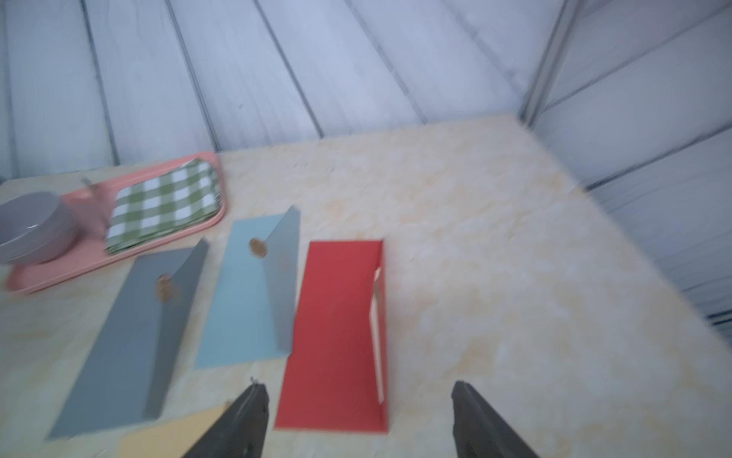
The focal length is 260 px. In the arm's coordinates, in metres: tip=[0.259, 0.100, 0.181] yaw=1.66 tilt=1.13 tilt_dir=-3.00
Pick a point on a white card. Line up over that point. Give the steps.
White card: pixel (374, 309)
Going straight down, the gripper lands at: (381, 430)
Error right in the picture ≈ -0.002 m
Error up in the picture ≈ 0.100 m
Picture right, in the arm's axes = (cos(yaw), sin(yaw)) = (cos(1.66), sin(1.66)) = (-0.089, 0.996)
Picture up, in the arm's axes = (-sin(yaw), cos(yaw)) = (-0.996, -0.089)
Move = error right · picture right + error up · picture up = -0.002 · (-0.089, 0.996) + 0.100 · (-0.996, -0.089) = (-0.099, -0.011) m
New position = tip + move = (0.259, 0.100) + (-0.099, -0.011) = (0.160, 0.089) m
Distance to move = √((-0.099)² + (-0.011)²) = 0.100 m
Lined up to begin with (within 0.02 m)? 0.100 ≥ 0.02, so no
